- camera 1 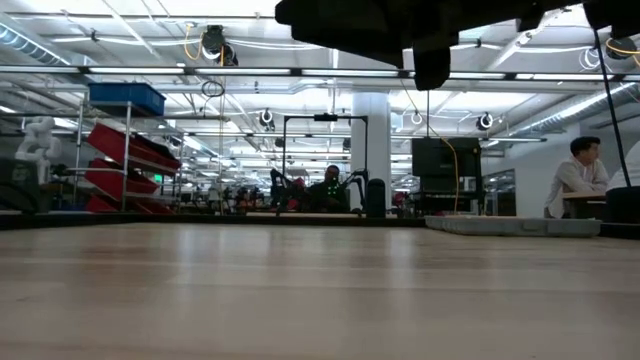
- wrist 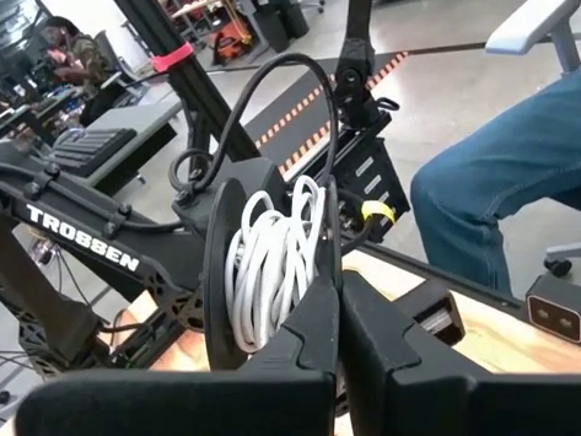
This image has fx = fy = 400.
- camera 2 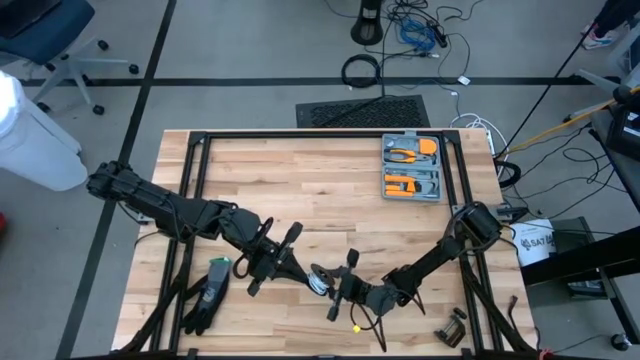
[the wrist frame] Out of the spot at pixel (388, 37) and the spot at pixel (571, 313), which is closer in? spot at pixel (571, 313)
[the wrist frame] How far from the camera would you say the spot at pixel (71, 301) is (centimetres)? 51.6
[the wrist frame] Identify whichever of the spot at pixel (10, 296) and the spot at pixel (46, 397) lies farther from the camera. spot at pixel (10, 296)
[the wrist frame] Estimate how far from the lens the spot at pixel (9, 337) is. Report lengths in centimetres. 239.0
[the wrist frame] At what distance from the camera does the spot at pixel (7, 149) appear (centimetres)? 32.0
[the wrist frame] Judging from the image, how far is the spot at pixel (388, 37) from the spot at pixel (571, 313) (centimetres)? 336.2
